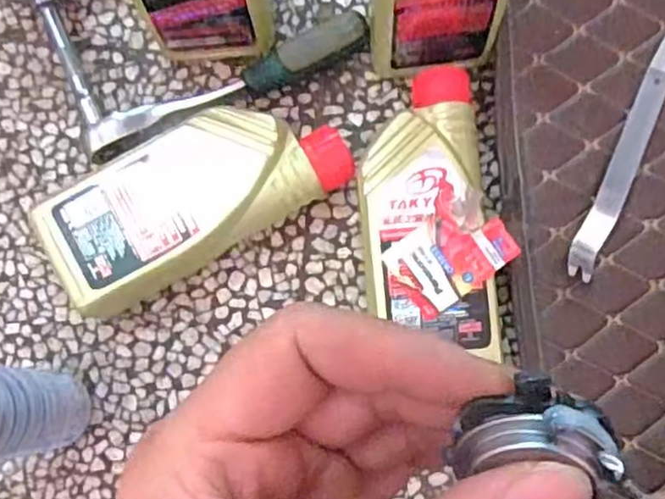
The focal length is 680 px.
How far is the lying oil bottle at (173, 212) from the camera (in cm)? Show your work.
Endpoints: (60, 284), (333, 128)
Actual size ≈ 25.3 cm
Size in pixels = √((333 - 60)² + (284 - 128)²) = 314 px
Distance = focal length × actual size / size in pixels = 680 × 25.3 / 314 = 54.8 cm
